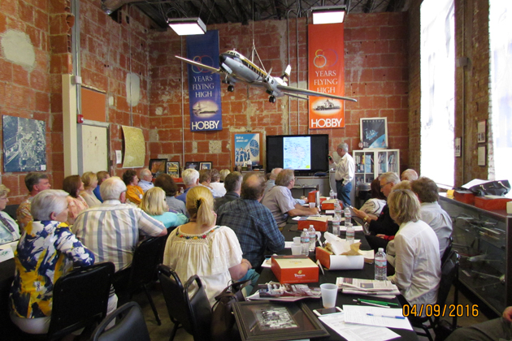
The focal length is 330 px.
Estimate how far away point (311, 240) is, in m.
2.797
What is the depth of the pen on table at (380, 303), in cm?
171.9
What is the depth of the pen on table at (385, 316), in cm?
158.8
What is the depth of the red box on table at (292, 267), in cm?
196.5
